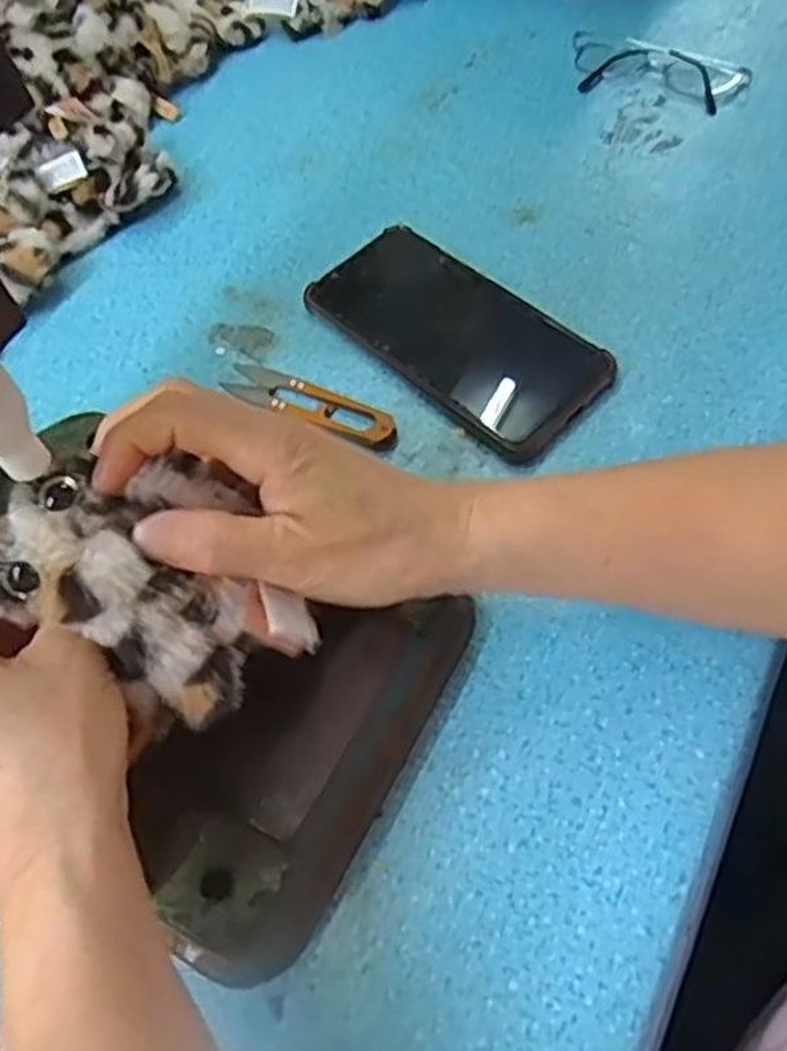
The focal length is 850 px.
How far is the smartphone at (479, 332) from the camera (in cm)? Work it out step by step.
Edge pixels: (347, 259), (577, 420)
True span across the line of sight ≈ 15.0 cm
Span in pixels = √((577 − 347)² + (420 − 259)²) = 281 px
Depth = focal length × true span ÷ span in pixels = 850 × 15.0 ÷ 281 = 45.4 cm
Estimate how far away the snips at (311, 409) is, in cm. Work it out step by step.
Edge pixels: (232, 373), (397, 438)
True span across the line of sight ≈ 9.2 cm
Span in pixels = √((397 − 232)² + (438 − 373)²) = 177 px
Depth = focal length × true span ÷ span in pixels = 850 × 9.2 ÷ 177 = 44.2 cm
